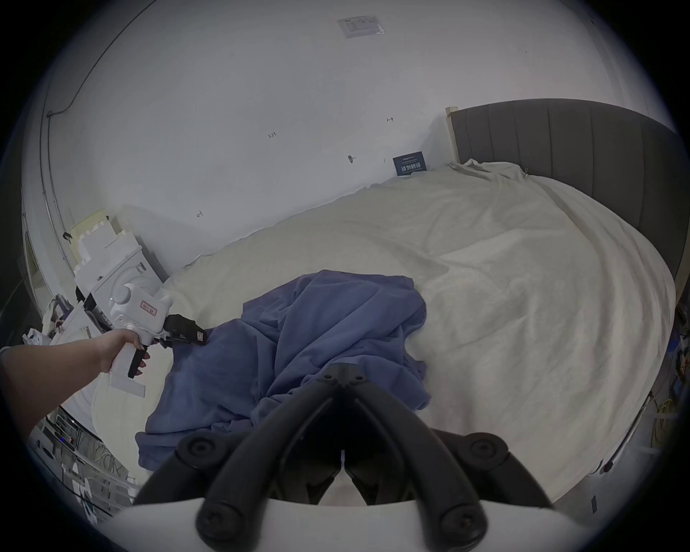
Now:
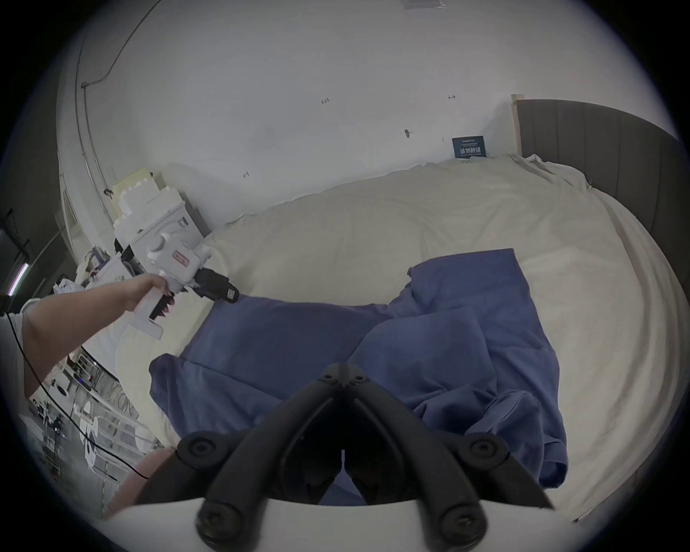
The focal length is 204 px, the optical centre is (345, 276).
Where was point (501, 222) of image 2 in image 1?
[445, 223]
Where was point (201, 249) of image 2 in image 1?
[163, 295]
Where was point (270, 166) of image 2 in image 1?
[222, 205]
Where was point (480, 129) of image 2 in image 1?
[418, 145]
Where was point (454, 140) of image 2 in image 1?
[395, 160]
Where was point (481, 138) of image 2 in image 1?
[420, 154]
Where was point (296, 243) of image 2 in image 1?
[256, 275]
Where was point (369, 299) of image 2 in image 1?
hidden
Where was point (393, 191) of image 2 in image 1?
[343, 214]
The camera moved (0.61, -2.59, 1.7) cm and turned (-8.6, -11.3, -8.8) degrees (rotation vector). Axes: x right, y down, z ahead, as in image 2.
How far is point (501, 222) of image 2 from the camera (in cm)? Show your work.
Match in image 1: (445, 223)
Lens distortion: too large to triangulate
Depth by eye ≈ 32.5 cm
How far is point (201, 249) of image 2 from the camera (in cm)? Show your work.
Match in image 1: (163, 295)
Lens distortion: too large to triangulate
Depth by eye ≈ 98.3 cm
